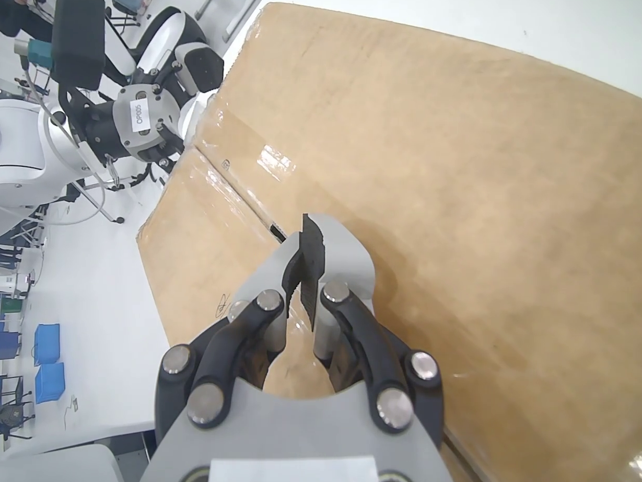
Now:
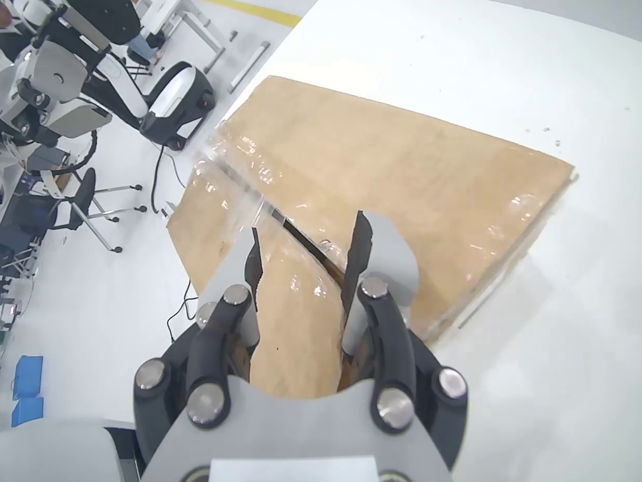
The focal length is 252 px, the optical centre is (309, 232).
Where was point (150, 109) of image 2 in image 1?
[138, 65]
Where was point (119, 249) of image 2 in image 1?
[121, 220]
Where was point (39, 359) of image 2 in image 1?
[56, 327]
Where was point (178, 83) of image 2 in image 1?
[166, 33]
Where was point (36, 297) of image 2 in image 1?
[47, 267]
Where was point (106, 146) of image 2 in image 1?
hidden
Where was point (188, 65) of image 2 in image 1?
[176, 11]
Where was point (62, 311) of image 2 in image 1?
[73, 281]
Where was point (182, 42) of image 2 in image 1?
out of view
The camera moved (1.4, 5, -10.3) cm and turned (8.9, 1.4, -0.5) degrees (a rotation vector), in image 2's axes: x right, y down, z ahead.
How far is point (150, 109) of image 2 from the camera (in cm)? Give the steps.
Match in image 1: (138, 65)
Lens distortion: too large to triangulate
Estimated depth ≈ 186.1 cm
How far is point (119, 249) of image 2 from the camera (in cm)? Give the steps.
Match in image 1: (121, 220)
Lens distortion: small
Corrected for the turn = (121, 220) rotated by (-8.9, -1.4, 0.5) degrees = (110, 258)
Parallax in x = 110 − 119 = -9 px, too small to triangulate
Estimated depth ≈ 208.5 cm
